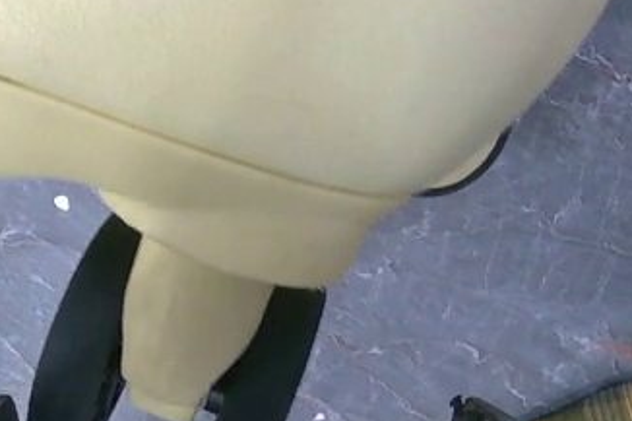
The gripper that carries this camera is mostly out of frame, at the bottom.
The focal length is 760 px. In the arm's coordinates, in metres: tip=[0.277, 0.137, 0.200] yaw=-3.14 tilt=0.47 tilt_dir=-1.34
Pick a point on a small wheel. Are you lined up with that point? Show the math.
Small wheel: at (251, 398)
Where the gripper would land: (230, 408)
Error right in the picture ≈ 0.005 m
Error up in the picture ≈ 0.007 m
Picture right, in the arm's axes = (cos(yaw), sin(yaw)) = (cos(-3.14), sin(-3.14)) = (-1.000, -0.002)
Picture up, in the arm's axes = (-sin(yaw), cos(yaw)) = (0.002, -1.000)
Move = error right * picture right + error up * picture up = 0.005 * (-1.000, -0.002) + 0.007 * (0.002, -1.000) = (-0.005, -0.007) m
Target = tip + move = (0.277, 0.137) + (-0.005, -0.007) = (0.272, 0.130) m
Length of the move = sqrt((-0.005)^2 + (-0.007)^2) = 0.009 m
Lined up (within 0.02 m)? 0.009 < 0.02, so yes
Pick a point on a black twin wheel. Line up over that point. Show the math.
Black twin wheel: at (78, 383)
Where the gripper would land: (230, 408)
Error right in the picture ≈ -0.026 m
Error up in the picture ≈ 0.011 m
Picture right, in the arm's axes = (cos(yaw), sin(yaw)) = (cos(-3.14), sin(-3.14)) = (-1.000, -0.002)
Picture up, in the arm's axes = (-sin(yaw), cos(yaw)) = (0.002, -1.000)
Move = error right * picture right + error up * picture up = -0.026 * (-1.000, -0.002) + 0.011 * (0.002, -1.000) = (0.026, -0.011) m
Target = tip + move = (0.277, 0.137) + (0.026, -0.011) = (0.303, 0.126) m
Length of the move = sqrt(0.026^2 + (-0.011)^2) = 0.028 m
Lined up already (within 0.02 m)? 0.028 >= 0.02, so no
